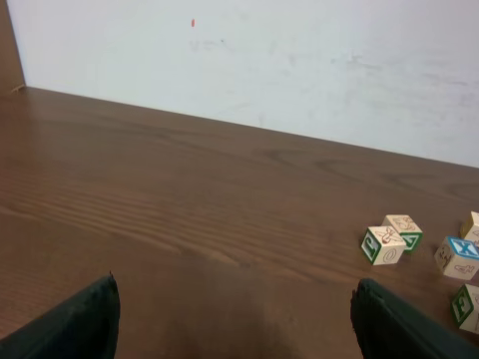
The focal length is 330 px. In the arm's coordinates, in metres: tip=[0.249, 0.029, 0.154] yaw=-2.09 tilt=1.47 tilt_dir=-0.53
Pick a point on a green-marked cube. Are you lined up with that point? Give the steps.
Green-marked cube: at (408, 229)
Spot straight below the gripper: below the image
Offset right in the image ~ 0.206 m
Offset up in the image ~ 0.210 m
Image right, in the arm's axes = (cos(yaw), sin(yaw)) = (cos(-2.09), sin(-2.09)) = (-0.496, -0.868)
Image up, in the arm's axes = (-sin(yaw), cos(yaw)) = (0.868, -0.496)
Move = offset right * image right + offset up * image up = 0.206 * (-0.496, -0.868) + 0.210 * (0.868, -0.496) = (0.080, -0.283) m
Target = tip + move = (0.249, 0.029) + (0.080, -0.283) = (0.329, -0.254) m
Distance to move = sqrt(0.080**2 + (-0.283)**2) = 0.294 m
Lined up (within 0.02 m)? 0.294 >= 0.02, so no
